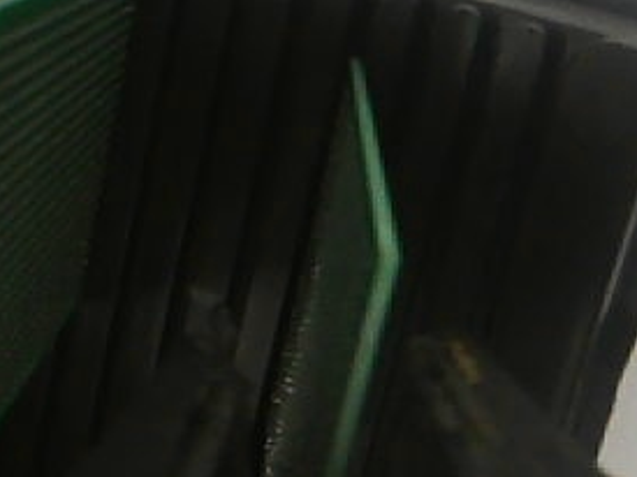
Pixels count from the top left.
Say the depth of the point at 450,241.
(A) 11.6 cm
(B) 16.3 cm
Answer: (B)
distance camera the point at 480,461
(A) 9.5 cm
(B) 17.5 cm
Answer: (A)
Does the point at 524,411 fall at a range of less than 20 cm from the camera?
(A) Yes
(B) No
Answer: (A)
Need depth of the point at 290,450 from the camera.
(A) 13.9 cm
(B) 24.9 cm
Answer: (A)
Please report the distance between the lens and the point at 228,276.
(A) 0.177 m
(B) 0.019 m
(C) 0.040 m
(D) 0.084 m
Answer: (A)
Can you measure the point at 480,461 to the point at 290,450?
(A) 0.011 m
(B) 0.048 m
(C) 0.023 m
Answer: (B)
